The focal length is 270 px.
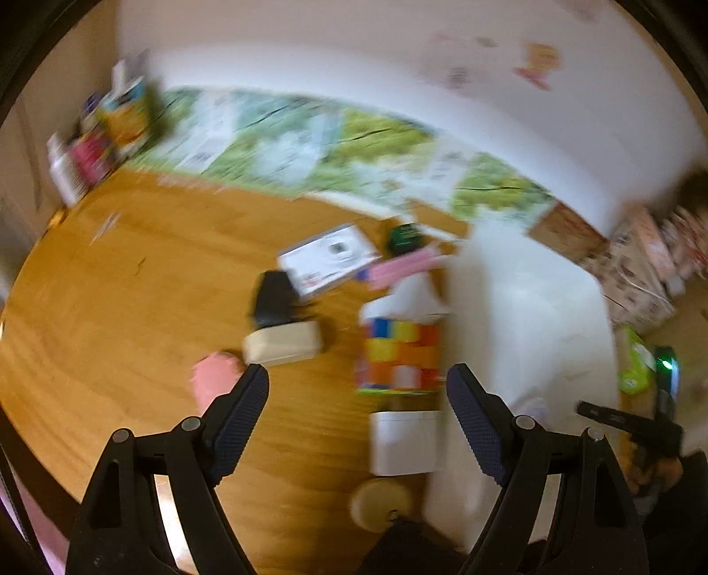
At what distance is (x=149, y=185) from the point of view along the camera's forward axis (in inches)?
11.44

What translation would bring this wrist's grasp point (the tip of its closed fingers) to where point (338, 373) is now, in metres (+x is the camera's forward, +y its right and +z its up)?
(0.110, -0.015, -0.036)

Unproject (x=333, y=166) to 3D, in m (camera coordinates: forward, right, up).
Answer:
(0.372, -0.032, 0.193)

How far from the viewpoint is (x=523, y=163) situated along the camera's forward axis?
0.989 feet

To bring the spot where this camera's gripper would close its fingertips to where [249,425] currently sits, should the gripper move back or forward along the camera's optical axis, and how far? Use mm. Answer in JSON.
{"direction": "back", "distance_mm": 42}

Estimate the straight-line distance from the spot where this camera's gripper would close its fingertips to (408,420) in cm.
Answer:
10.8

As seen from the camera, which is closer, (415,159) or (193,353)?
(193,353)

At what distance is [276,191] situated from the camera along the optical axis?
12.81 inches

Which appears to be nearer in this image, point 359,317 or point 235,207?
point 359,317

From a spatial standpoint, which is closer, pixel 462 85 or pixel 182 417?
pixel 182 417

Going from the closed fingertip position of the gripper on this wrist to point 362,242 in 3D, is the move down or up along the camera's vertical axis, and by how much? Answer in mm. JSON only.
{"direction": "up", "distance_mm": 93}

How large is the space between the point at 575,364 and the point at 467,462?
268 millimetres

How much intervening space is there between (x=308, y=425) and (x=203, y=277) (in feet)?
0.590

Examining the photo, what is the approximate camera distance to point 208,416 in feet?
0.241

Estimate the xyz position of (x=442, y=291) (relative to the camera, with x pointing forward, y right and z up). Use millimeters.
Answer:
(308, 103, 6)

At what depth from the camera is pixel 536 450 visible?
5.6cm

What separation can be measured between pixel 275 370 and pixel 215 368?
0.054 meters

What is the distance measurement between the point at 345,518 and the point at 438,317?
213 mm

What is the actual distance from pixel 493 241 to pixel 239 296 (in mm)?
280

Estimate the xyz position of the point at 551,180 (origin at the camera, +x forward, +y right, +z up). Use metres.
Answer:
(0.304, 0.298, 0.176)

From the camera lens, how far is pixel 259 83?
0.276 metres

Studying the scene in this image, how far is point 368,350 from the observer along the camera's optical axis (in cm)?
20.0

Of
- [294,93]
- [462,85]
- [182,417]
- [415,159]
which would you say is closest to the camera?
[182,417]

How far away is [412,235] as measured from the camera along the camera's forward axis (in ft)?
0.942

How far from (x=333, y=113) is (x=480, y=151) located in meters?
0.210

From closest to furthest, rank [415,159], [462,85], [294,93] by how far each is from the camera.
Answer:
[462,85]
[294,93]
[415,159]

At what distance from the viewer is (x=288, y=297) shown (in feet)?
0.782
